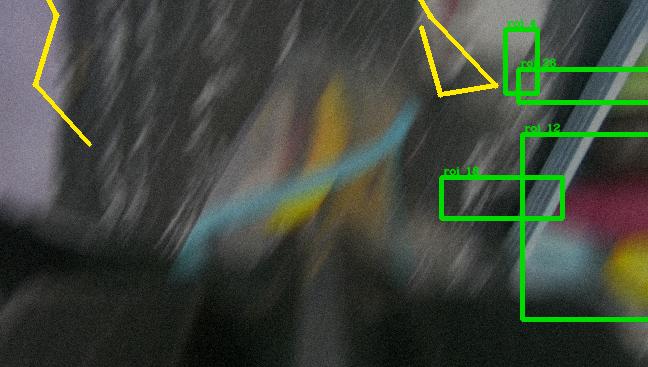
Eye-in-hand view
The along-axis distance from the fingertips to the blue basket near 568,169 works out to 7.5 cm.
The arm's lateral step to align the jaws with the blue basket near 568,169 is 17.6 cm right.
